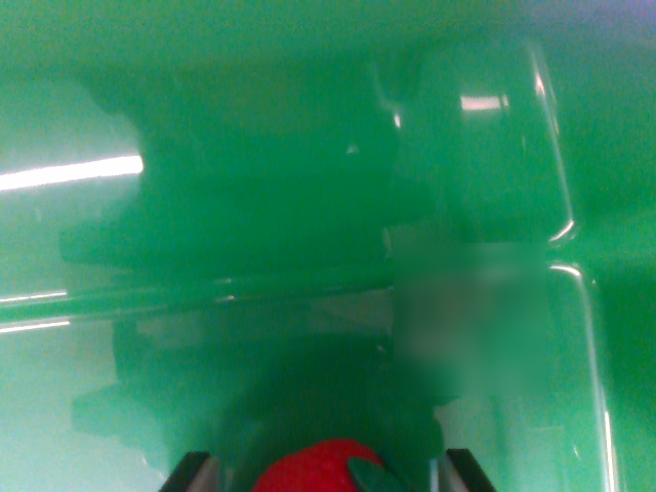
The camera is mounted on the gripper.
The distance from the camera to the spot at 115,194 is 5.7 in.
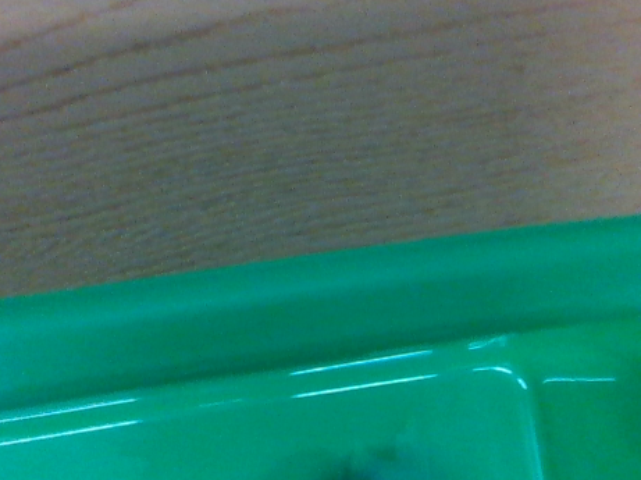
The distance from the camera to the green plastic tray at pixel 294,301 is 8.8 in.
